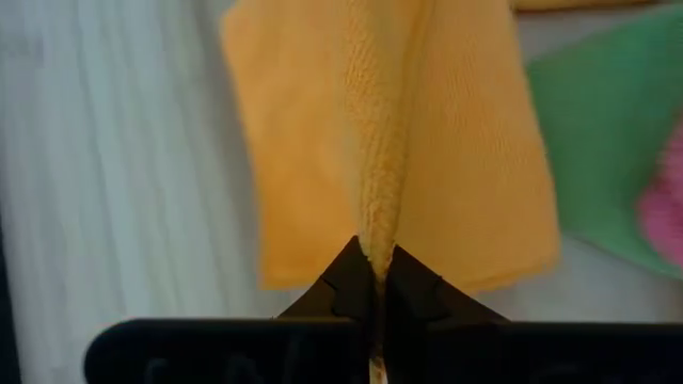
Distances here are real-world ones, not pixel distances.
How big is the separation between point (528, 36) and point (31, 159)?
399 mm

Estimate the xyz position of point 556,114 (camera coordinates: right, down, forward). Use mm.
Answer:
(97, -37, 156)

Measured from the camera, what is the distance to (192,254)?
0.245 m

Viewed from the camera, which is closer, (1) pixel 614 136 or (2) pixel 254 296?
(1) pixel 614 136

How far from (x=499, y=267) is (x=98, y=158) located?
0.995ft

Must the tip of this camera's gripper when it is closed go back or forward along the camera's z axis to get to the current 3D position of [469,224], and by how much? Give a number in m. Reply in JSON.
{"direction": "forward", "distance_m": 0.047}

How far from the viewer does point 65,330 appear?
0.917 feet

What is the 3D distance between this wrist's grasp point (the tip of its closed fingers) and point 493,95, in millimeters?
102

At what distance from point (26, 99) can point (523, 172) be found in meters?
0.408

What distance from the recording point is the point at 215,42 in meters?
0.248

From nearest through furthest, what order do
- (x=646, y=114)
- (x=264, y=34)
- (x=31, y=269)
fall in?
(x=646, y=114), (x=264, y=34), (x=31, y=269)

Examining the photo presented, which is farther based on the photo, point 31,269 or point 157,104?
point 31,269

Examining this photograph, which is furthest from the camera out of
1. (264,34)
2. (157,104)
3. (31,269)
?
(31,269)

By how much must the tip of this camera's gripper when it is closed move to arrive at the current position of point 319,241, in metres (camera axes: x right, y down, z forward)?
(-0.025, 0.009, 0.100)

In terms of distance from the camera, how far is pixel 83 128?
0.938ft

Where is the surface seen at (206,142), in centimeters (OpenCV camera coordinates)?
(-9.8, -3.8, 24.6)

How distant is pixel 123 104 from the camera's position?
273mm

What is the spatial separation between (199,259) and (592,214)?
23.6cm

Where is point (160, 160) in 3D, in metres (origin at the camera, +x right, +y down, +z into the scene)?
(-0.138, -0.027, 0.258)

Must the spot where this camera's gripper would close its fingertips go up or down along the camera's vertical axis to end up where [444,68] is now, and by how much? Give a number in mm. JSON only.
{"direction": "up", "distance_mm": 79}

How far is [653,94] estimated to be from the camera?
0.142m

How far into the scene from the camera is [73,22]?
29.7 centimetres

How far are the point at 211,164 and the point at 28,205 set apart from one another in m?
0.196

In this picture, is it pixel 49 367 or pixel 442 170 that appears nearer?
pixel 442 170

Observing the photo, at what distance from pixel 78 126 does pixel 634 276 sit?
39.6 centimetres

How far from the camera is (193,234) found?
0.806ft

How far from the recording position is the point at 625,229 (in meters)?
0.153
